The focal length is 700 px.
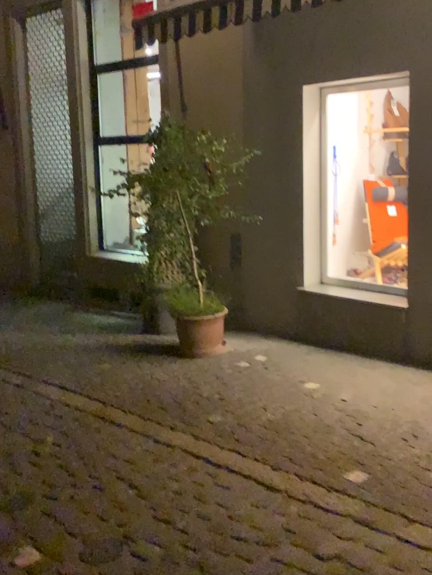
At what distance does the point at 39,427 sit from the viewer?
4.60 m

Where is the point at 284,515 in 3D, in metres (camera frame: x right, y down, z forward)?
(0.32, 1.07, 3.31)

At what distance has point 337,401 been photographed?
4.70 m

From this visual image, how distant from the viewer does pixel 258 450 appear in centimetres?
405

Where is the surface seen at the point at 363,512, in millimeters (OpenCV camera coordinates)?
(685, 1042, 3276)

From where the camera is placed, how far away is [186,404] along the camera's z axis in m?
4.88

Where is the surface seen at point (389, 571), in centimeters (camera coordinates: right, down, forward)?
(69, 113, 281)

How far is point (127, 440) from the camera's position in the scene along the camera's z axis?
4.35 meters

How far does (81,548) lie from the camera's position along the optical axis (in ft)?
10.2

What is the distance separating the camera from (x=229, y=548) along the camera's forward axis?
3060 millimetres

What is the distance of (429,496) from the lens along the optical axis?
3367 millimetres

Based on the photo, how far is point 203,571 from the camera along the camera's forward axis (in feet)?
9.49
